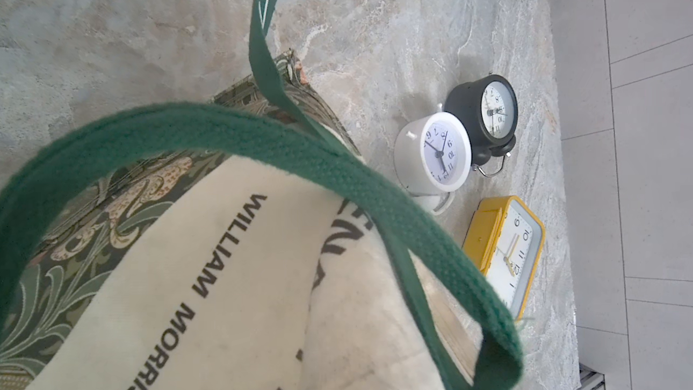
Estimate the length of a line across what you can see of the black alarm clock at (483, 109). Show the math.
Real size ≈ 10.1 cm
Opposite edges: (470, 82), (506, 154)
Size in the image = √((506 − 470)² + (154 − 82)²) = 80 px
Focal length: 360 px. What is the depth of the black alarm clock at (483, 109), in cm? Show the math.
Distance = focal length × real size / size in the image = 360 × 10.1 / 80 = 45.5 cm
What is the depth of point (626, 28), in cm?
54.2
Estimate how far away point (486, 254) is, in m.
0.471
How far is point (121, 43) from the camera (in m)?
0.287
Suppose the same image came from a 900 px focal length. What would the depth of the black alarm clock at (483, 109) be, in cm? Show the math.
Distance = focal length × real size / size in the image = 900 × 10.1 / 80 = 113.6 cm
